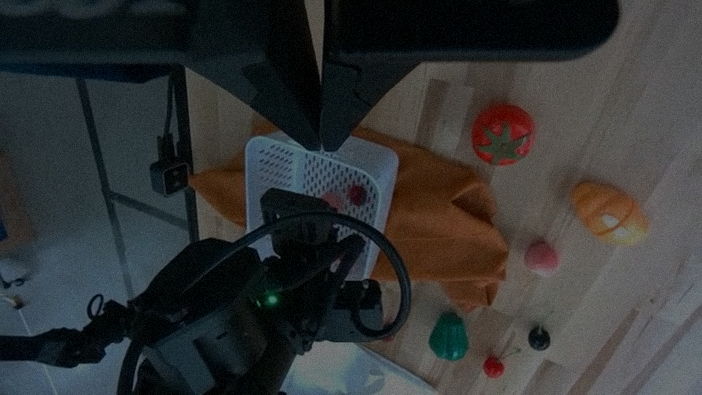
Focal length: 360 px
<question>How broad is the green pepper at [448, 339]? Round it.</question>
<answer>5cm</answer>
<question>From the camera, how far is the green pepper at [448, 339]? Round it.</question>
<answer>44cm</answer>
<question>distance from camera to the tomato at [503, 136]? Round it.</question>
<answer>30cm</answer>
